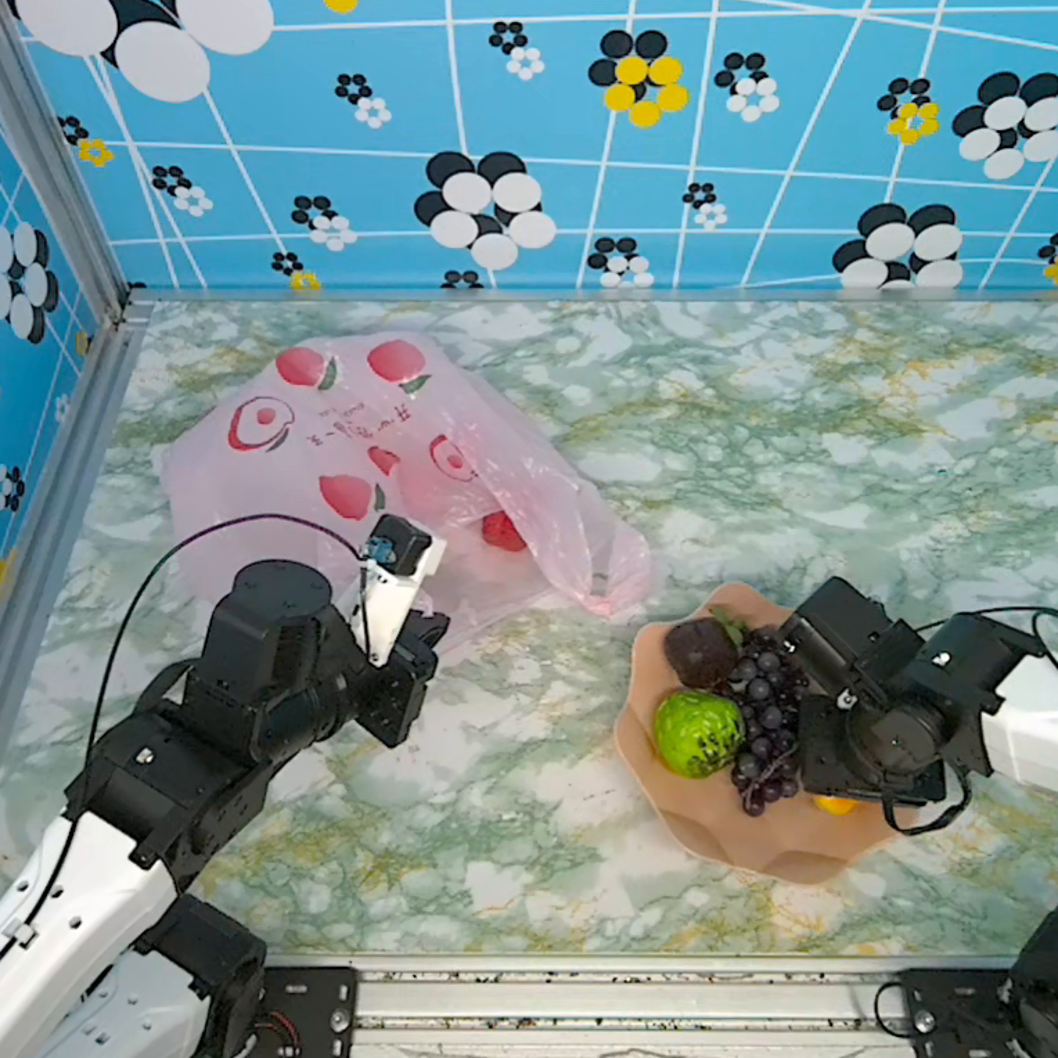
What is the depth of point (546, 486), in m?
0.92
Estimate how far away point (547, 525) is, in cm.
93.2
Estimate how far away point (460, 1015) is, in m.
0.77
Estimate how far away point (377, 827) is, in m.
0.84
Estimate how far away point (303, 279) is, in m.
1.25
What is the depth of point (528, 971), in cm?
78.7
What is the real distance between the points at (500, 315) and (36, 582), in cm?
57.2
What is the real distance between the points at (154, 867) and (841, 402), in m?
0.85
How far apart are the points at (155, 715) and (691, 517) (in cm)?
59.0
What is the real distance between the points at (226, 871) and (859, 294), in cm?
93.8
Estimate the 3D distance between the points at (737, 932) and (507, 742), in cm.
23.6
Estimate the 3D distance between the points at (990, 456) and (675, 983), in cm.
61.5
